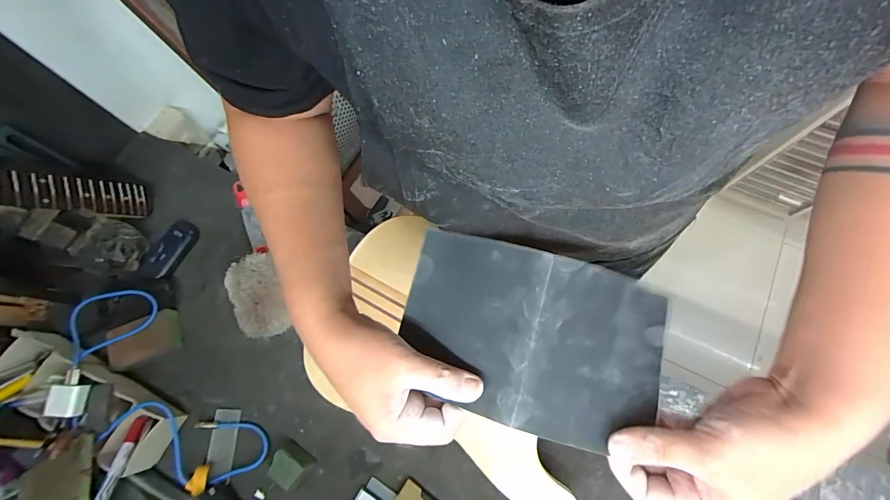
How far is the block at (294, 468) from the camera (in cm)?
55.4
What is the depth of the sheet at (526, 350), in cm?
31.6
